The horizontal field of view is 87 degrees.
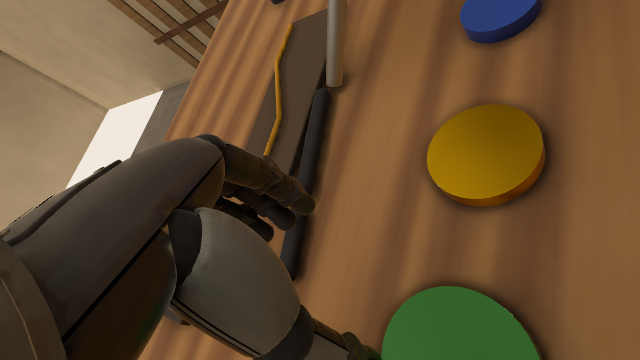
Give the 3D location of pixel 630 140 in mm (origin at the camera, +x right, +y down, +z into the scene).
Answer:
(157, -20, 171)

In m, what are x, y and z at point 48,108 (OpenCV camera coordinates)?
(-2.648, -0.697, 3.294)

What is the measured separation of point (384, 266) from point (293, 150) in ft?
0.466

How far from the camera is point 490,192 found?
189 mm

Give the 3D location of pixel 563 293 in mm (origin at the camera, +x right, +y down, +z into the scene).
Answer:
(116, 54, 161)

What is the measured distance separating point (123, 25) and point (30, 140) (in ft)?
6.139

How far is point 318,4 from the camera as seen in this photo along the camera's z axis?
0.419 meters

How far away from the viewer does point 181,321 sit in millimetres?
299

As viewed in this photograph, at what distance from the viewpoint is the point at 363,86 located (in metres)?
0.306

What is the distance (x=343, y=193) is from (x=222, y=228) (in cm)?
19.5

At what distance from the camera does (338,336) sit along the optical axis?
0.105 meters

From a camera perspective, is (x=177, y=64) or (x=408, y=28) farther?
(x=177, y=64)

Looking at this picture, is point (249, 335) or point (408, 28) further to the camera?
point (408, 28)

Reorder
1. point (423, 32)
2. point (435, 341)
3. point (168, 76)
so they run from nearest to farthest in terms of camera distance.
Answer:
point (435, 341)
point (423, 32)
point (168, 76)

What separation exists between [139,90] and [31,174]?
1345mm

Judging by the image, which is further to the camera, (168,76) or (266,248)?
(168,76)

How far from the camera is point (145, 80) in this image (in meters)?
2.829

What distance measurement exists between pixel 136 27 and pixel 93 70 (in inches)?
41.98

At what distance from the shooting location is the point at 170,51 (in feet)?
7.643

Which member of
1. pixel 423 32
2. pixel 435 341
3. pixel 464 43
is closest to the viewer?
pixel 435 341

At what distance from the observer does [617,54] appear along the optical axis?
0.629ft

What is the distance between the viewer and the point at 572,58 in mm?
206

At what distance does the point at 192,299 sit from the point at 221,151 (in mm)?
57
